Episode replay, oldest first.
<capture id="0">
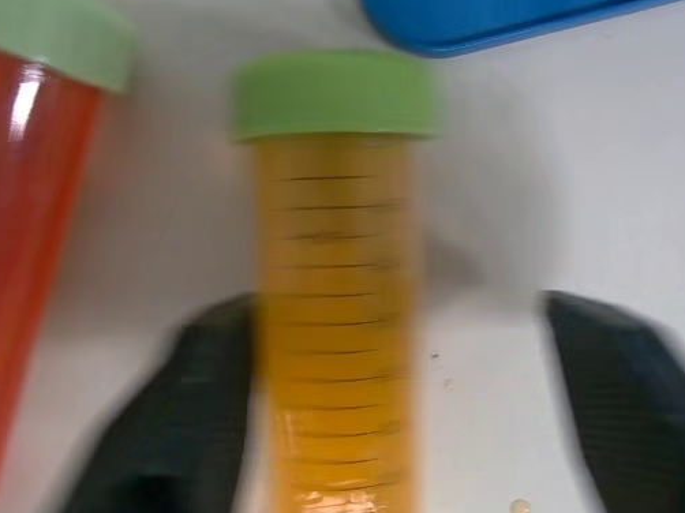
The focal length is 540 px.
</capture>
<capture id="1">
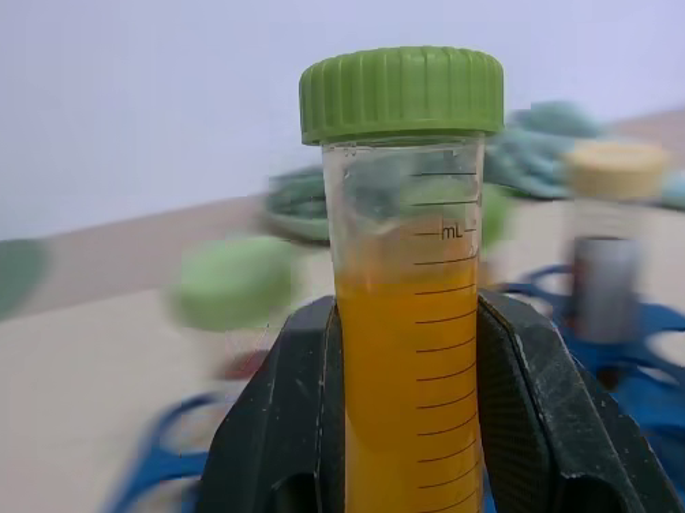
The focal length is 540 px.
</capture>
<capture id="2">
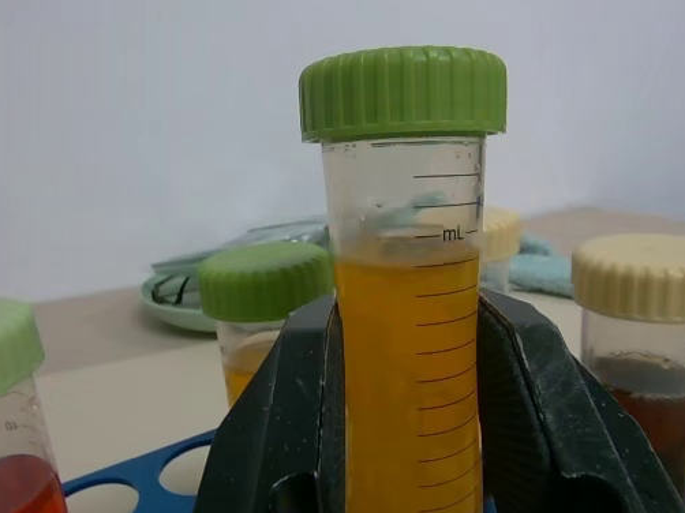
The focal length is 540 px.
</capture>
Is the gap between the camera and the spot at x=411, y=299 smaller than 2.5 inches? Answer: no
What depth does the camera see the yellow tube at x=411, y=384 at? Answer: 3 inches
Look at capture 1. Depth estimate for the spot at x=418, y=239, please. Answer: 3 inches
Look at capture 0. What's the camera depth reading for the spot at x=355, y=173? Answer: 3 inches
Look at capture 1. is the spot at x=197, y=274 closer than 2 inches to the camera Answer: no
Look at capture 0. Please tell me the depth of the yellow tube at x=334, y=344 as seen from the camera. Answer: 4 inches
